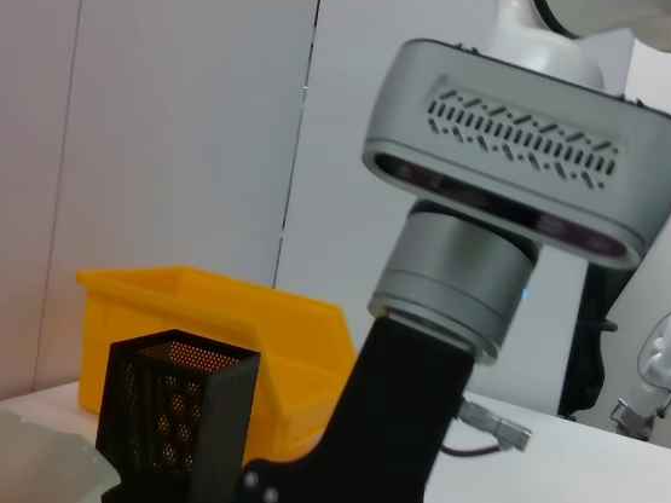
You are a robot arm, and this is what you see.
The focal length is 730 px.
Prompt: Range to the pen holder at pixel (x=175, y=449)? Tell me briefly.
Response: Looking through the camera, the pen holder at pixel (x=175, y=449) is about 17.5 inches away.

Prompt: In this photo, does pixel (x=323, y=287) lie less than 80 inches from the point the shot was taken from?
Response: yep

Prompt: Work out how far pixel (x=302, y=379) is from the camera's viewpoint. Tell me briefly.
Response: In this image, the depth of pixel (x=302, y=379) is roughly 26.2 inches.

